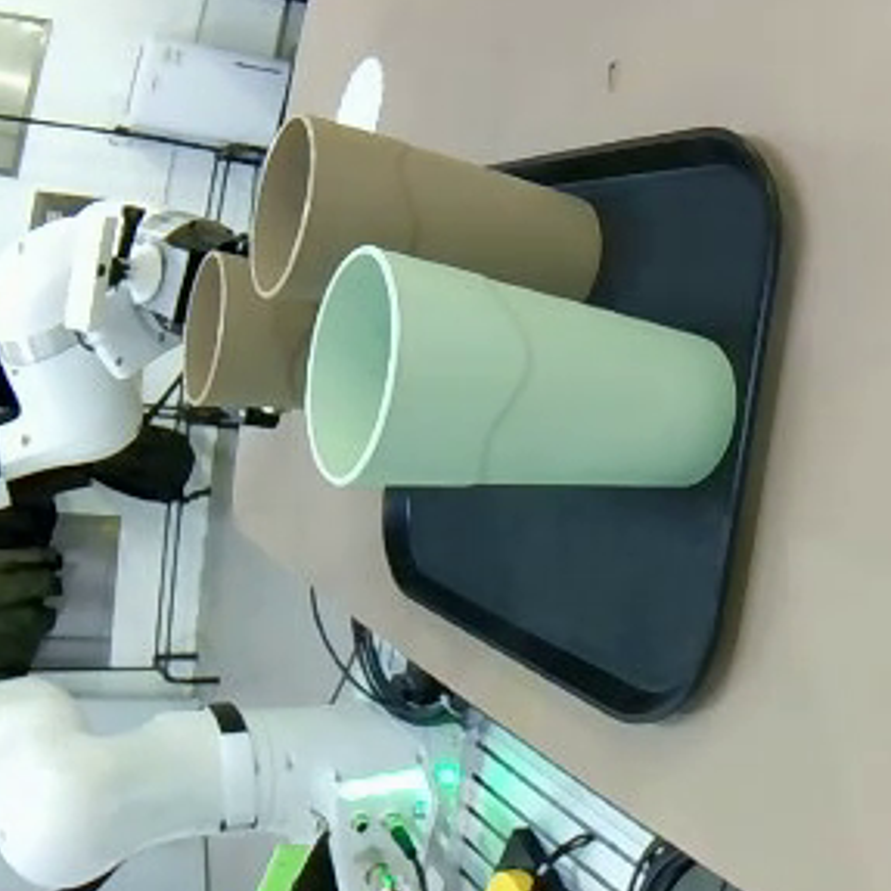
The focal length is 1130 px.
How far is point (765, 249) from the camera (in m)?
0.438
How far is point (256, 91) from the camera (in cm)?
389.3
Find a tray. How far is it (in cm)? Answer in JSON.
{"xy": [597, 585], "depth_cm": 54.5}
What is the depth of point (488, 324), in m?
0.385
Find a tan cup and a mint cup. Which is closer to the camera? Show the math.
Tan cup: pixel (343, 187), depth: about 45.9 cm
Mint cup: pixel (451, 377), depth: about 37.7 cm
Depths: 37.7 < 45.9
Closer to the camera: mint cup
